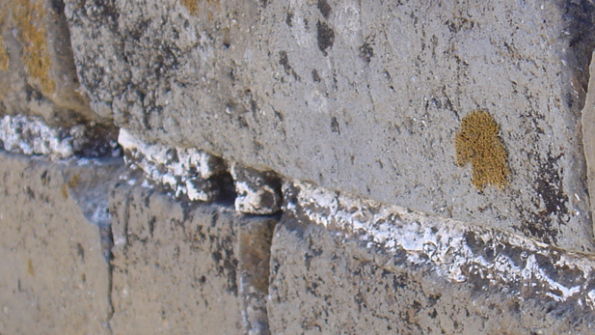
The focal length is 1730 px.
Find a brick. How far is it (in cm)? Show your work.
Position in the image: (351, 69)
Endpoints: (66, 10), (576, 120)
Size in pixels = √((576 − 66)² + (120 − 10)²) = 522 px
Actual size ≈ 30.0 cm
Depth = focal length × actual size ÷ size in pixels = 1730 × 30.0 ÷ 522 = 99.4 cm
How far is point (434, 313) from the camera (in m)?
1.000
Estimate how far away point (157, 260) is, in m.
1.183
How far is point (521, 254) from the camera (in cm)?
96.7
